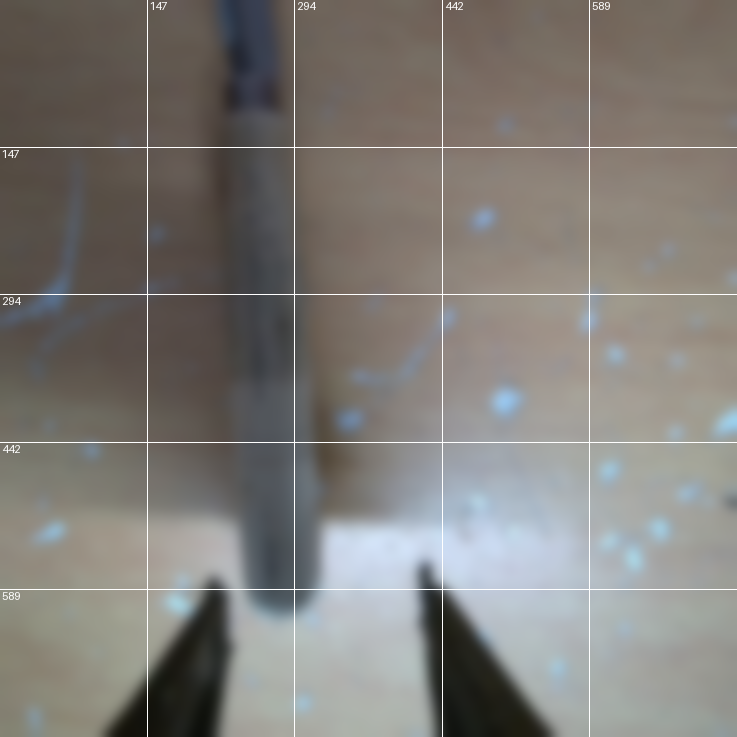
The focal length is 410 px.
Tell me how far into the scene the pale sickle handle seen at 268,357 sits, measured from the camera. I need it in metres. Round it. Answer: 0.11 meters
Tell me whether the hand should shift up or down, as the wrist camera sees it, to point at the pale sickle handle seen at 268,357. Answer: Up
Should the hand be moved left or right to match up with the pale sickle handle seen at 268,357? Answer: Left
